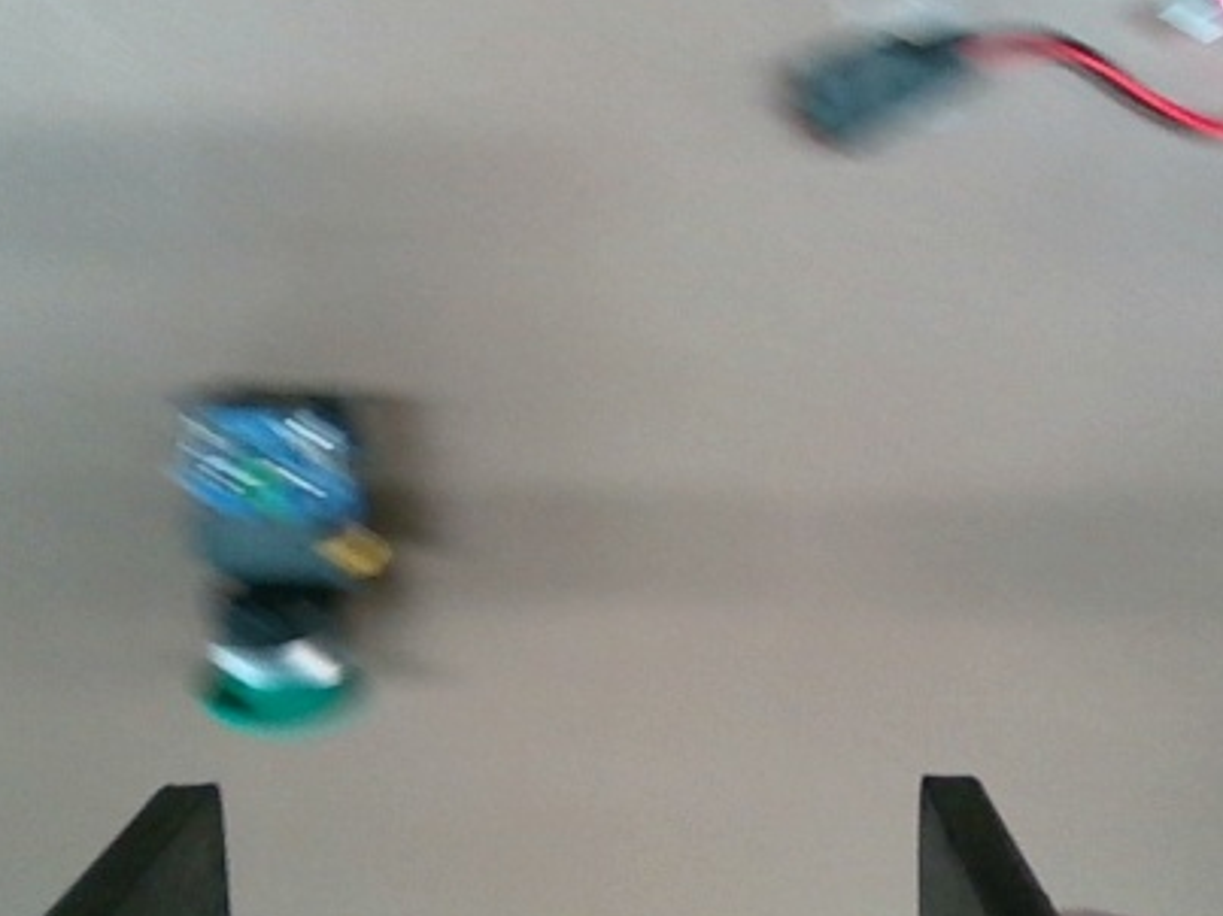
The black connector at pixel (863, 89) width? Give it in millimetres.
roughly 19 millimetres
